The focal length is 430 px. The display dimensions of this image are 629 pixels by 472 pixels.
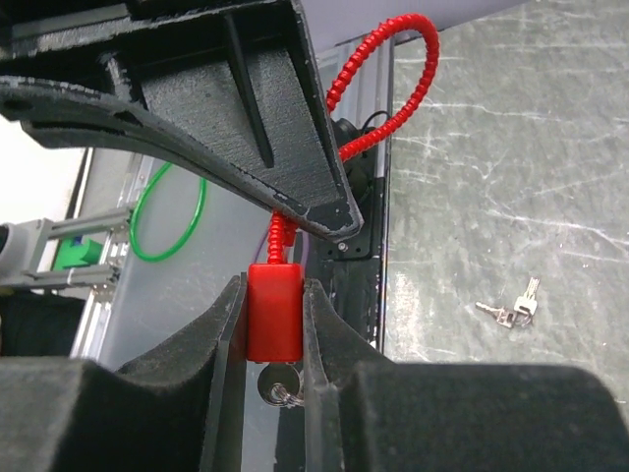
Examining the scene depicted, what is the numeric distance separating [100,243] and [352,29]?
0.631 metres

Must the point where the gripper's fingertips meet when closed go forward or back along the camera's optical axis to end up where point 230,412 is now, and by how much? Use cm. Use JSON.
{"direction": "back", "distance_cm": 6.9}

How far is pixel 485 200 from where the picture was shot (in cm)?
50.6

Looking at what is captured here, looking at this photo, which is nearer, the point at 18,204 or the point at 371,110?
the point at 371,110

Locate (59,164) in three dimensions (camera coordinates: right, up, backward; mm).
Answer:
(-1527, 426, -2468)

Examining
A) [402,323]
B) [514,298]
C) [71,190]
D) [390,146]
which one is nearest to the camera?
[514,298]

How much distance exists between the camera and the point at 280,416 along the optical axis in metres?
0.514

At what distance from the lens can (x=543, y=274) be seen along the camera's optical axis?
1.463ft

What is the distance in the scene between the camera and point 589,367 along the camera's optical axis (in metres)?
0.398

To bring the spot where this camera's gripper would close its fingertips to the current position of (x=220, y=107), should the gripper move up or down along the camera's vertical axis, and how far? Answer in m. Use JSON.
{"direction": "up", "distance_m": 0.061}

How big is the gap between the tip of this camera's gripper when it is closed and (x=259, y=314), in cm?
1.9

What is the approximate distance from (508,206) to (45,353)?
2.941ft

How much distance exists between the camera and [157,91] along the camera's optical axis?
0.136 meters

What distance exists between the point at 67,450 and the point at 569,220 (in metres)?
0.511

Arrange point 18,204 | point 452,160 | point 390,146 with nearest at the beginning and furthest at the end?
point 452,160
point 390,146
point 18,204

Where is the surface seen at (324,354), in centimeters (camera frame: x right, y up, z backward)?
(0.2, -2.3, -8.1)

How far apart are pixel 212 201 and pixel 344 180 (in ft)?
1.996

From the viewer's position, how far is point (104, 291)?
2.563ft

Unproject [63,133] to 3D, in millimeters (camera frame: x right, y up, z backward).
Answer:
(-90, 37, -148)

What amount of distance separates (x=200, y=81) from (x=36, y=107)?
0.166 feet

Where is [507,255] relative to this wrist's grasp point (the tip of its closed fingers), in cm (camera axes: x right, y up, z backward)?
(22.1, -0.3, -32.1)

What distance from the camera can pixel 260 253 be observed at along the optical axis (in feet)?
2.061

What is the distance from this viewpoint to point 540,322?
430 mm

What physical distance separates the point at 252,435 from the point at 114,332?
0.344 meters

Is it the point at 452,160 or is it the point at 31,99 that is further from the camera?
the point at 452,160

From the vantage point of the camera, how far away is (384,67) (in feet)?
2.162

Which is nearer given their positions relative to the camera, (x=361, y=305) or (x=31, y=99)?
(x=31, y=99)
